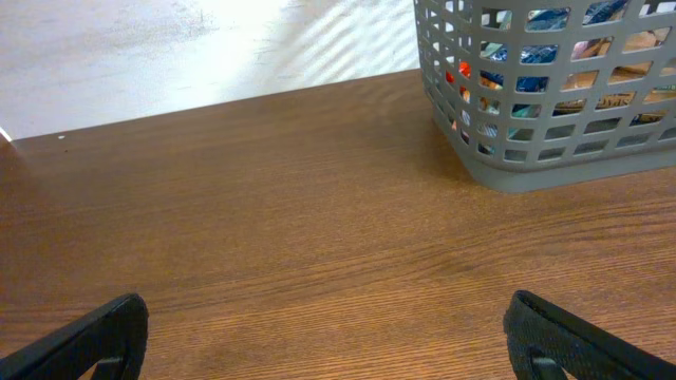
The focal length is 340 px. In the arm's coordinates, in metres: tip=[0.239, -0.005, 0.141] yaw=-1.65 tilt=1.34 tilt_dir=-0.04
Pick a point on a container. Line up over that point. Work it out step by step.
Container: pixel (549, 158)
Going straight down, the gripper lands: below the picture
Error right in the picture ≈ 0.173 m
Error up in the picture ≈ 0.199 m
Picture right, in the arm's axes = (cos(yaw), sin(yaw)) = (cos(-1.65), sin(-1.65)) = (-0.079, -0.997)
Picture up, in the arm's axes = (-sin(yaw), cos(yaw)) = (0.997, -0.079)
Move = error right × picture right + error up × picture up = 0.173 × (-0.079, -0.997) + 0.199 × (0.997, -0.079) = (0.185, -0.188) m
New position = tip + move = (0.239, -0.005) + (0.185, -0.188) = (0.424, -0.193) m
Length of the move = √(0.185² + (-0.188)²) = 0.264 m
Lined up before moving (within 0.02 m)? 0.264 ≥ 0.02, so no
